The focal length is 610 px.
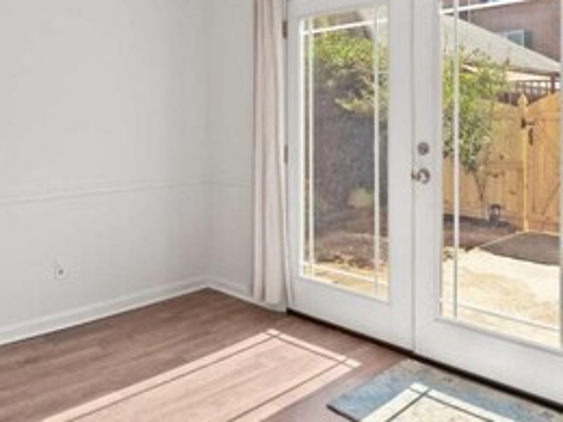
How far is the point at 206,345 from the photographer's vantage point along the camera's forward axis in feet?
11.9

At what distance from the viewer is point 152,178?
4299mm

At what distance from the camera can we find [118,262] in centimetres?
417

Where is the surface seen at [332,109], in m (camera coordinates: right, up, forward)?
(0.31, 0.65, 3.80)

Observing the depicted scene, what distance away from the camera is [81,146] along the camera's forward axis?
12.7 feet

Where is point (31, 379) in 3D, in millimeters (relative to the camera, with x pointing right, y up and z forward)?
(-1279, -837, 3156)

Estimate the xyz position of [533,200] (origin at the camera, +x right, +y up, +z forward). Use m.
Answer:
(1.17, 0.07, 2.97)

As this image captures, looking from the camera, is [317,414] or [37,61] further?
[37,61]

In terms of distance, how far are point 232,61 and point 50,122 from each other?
1375 millimetres

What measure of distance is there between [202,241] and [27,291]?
1385 millimetres

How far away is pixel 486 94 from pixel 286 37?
1424mm

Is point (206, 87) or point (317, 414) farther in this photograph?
point (206, 87)

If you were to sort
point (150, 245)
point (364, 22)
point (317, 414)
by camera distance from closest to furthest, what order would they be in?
point (317, 414), point (364, 22), point (150, 245)

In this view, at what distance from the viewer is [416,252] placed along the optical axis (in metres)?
3.44

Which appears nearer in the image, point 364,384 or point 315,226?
point 364,384

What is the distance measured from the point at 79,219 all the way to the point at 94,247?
0.74 feet

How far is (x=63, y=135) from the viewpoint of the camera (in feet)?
12.3

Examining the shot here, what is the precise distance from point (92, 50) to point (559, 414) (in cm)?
323

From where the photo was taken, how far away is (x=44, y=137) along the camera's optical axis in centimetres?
366

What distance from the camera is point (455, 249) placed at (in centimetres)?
329

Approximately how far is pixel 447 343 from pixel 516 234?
0.70 metres

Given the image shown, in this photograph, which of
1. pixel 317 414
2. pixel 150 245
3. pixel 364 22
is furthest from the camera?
pixel 150 245

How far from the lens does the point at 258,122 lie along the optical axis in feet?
13.3
